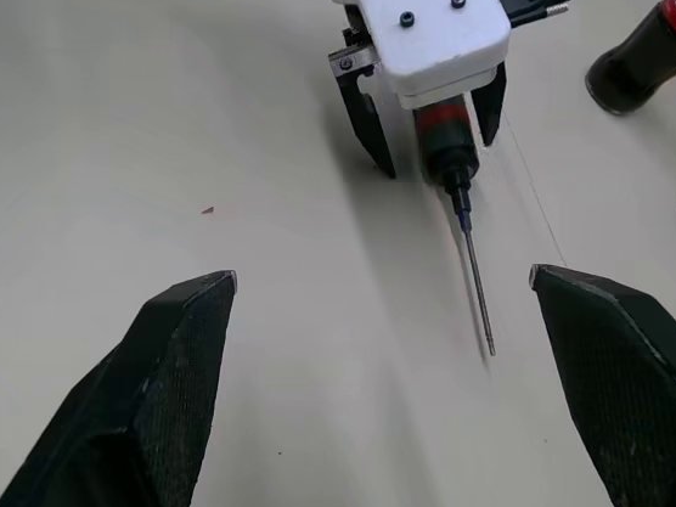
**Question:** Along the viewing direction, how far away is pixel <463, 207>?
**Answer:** 28.0 centimeters.

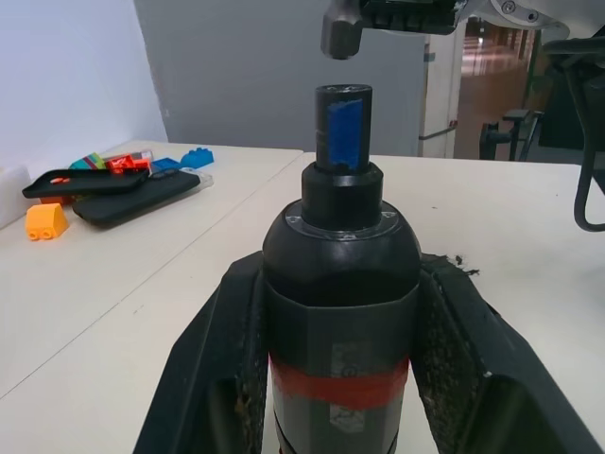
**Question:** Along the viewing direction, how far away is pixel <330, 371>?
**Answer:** 7.6 centimeters.

